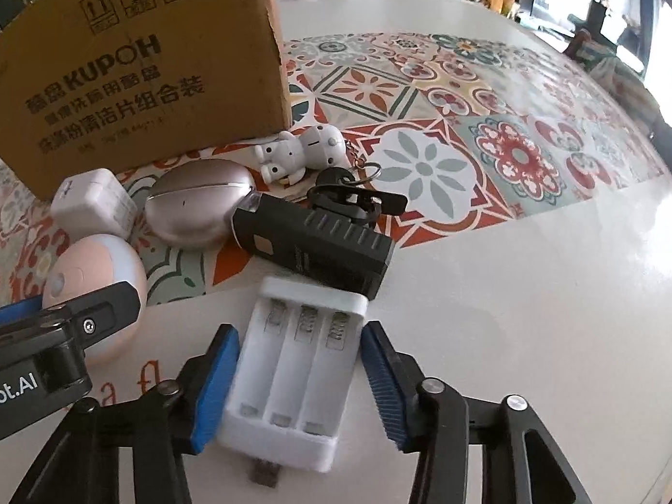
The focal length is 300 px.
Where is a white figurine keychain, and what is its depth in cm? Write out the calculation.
Pixel: (319, 148)
Endpoints: (260, 166), (344, 140)
Apparent size = √((344 − 260)² + (166 − 140)²) = 88 px
Physical size ≈ 4.9 cm
Depth = focal length × physical size / apparent size = 300 × 4.9 / 88 = 16.7 cm
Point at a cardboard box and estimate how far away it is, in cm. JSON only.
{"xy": [150, 54], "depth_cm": 11.9}
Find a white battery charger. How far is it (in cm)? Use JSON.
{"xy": [284, 407], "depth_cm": 10.3}
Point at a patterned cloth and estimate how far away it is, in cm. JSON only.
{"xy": [485, 133], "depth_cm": 18.5}
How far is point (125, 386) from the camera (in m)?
0.12
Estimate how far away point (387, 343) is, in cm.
10.1
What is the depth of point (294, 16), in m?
0.34
